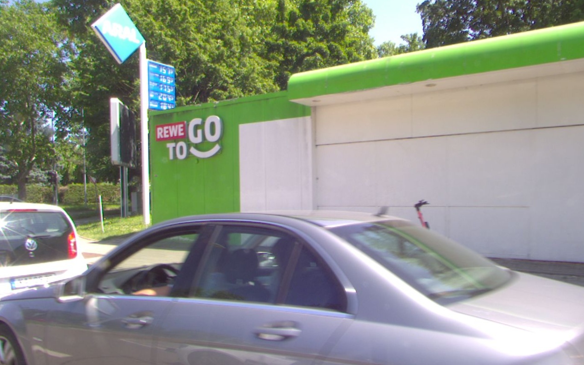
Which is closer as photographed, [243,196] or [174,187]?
[243,196]

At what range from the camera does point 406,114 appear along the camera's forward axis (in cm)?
961

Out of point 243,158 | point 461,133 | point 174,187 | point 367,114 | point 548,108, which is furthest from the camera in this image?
point 174,187

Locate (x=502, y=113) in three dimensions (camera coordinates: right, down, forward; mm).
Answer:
(4071, -1279, 8493)

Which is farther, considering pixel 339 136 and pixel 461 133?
pixel 339 136

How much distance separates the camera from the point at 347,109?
10487 mm

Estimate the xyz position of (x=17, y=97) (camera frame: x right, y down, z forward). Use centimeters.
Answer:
(-2480, -738, 4342)

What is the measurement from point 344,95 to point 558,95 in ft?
13.4

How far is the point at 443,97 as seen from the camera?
9.16m

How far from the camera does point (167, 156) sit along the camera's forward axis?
1382 centimetres

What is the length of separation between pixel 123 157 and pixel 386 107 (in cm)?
1519

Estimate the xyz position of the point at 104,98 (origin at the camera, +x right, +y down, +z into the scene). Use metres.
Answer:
(-10.14, -4.36, 25.64)

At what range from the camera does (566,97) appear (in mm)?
7844

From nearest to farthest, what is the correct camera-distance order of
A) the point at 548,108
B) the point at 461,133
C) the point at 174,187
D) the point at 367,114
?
the point at 548,108
the point at 461,133
the point at 367,114
the point at 174,187

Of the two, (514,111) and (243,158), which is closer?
(514,111)

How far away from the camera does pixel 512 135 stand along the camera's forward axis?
27.5 ft

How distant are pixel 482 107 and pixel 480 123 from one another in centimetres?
29

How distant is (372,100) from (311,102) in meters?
1.40

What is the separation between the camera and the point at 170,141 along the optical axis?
13.7 meters

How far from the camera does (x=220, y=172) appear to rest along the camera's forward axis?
12.6 m

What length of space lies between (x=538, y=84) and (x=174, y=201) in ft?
32.9

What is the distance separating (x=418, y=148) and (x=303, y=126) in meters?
2.87

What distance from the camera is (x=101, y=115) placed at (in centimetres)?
2643
